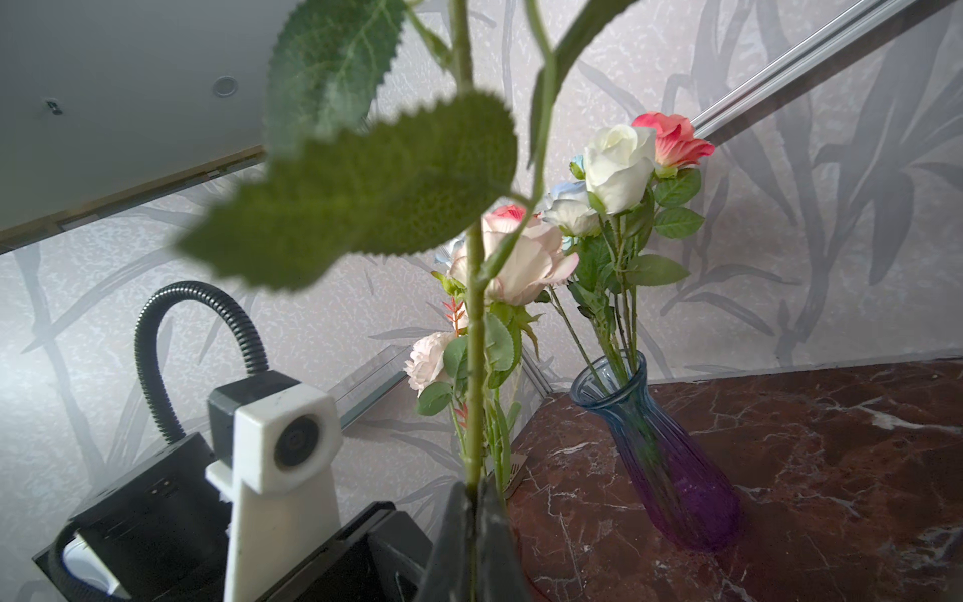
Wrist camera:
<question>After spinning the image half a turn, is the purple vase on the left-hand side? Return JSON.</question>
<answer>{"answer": "yes"}</answer>
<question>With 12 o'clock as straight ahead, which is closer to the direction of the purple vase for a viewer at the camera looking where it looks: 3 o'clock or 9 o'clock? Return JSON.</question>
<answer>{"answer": "3 o'clock"}</answer>
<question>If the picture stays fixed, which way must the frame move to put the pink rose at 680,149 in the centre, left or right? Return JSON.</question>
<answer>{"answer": "right"}</answer>
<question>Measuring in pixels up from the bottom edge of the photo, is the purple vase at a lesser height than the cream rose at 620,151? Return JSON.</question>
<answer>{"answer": "yes"}</answer>
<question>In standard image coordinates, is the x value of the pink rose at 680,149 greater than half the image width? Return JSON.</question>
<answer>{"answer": "yes"}</answer>
